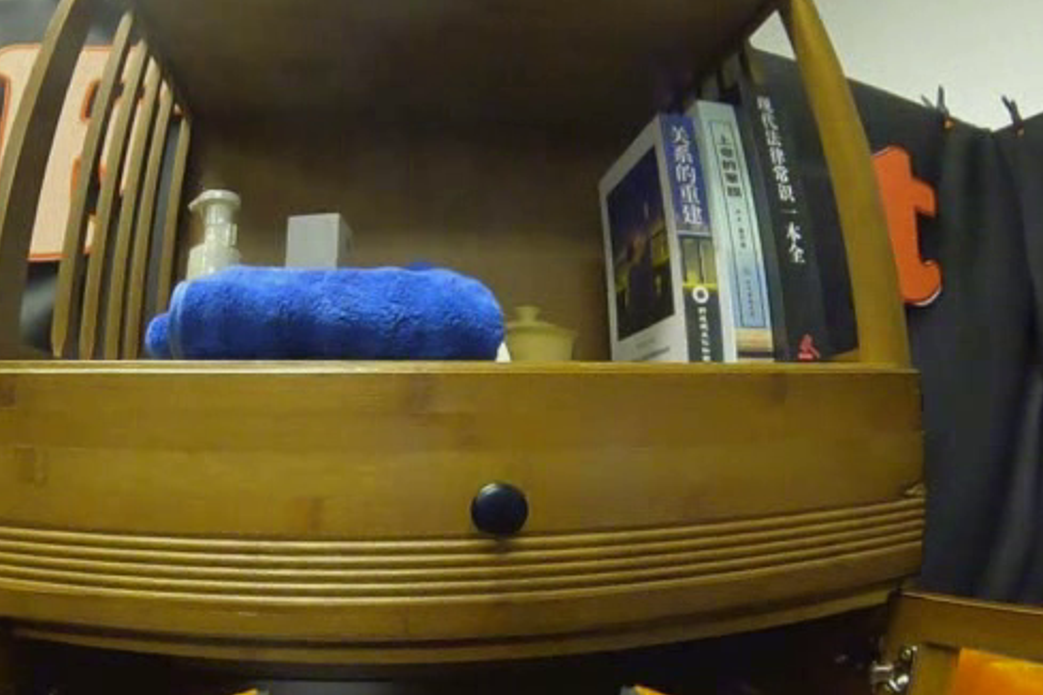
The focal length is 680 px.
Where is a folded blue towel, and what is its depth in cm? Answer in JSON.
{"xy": [325, 312], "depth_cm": 33.5}
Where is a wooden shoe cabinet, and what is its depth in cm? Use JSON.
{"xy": [444, 463], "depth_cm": 30.0}
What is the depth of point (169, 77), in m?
0.596
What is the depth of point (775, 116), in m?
0.460
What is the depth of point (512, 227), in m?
0.697
